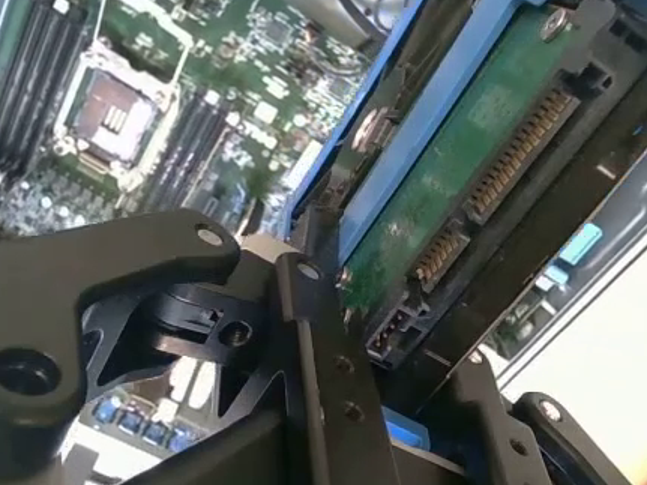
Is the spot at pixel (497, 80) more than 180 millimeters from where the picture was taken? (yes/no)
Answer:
no
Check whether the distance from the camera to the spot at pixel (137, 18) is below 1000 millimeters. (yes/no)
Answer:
yes
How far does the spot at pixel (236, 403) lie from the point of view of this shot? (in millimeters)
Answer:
I'd say 107 millimeters.
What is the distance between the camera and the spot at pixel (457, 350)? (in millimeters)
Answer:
112 millimeters or so.
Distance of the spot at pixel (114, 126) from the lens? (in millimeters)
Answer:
Roughly 478 millimeters.
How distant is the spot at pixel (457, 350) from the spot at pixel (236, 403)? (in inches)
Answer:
Approximately 1.7 inches.
